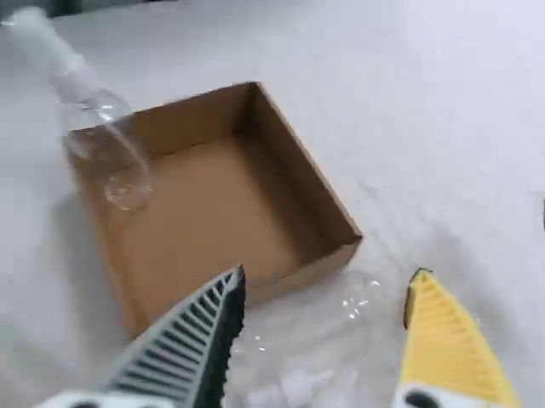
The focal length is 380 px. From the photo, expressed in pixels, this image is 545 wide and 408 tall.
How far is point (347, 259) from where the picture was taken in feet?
0.879

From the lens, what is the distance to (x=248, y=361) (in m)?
0.244

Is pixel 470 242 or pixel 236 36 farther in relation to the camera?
pixel 236 36

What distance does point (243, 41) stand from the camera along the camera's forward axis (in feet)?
1.321

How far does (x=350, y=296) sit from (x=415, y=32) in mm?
310

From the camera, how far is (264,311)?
26.0 centimetres

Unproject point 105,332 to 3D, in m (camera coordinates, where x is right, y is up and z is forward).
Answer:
(-0.108, -0.082, 0.248)

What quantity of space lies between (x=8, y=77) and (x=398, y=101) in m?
0.356

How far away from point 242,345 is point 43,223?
16.7 centimetres

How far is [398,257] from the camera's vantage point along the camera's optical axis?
29.2 centimetres

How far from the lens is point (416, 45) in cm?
41.0

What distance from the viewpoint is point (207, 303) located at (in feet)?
0.342

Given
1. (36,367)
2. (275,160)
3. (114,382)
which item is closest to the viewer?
(114,382)

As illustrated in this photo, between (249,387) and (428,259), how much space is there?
0.160 metres

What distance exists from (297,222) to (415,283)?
7.46 inches

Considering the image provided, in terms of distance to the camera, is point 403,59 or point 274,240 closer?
point 274,240

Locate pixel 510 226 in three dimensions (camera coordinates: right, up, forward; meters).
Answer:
(0.194, -0.017, 0.315)

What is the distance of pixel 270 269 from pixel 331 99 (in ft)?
0.586

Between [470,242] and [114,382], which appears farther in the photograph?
[470,242]

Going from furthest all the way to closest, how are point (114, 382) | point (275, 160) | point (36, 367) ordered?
1. point (275, 160)
2. point (36, 367)
3. point (114, 382)

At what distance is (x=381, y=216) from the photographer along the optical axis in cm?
30.8

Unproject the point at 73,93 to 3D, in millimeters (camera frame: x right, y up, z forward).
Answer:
(-120, 68, 232)

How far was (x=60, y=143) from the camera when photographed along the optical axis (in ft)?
1.013
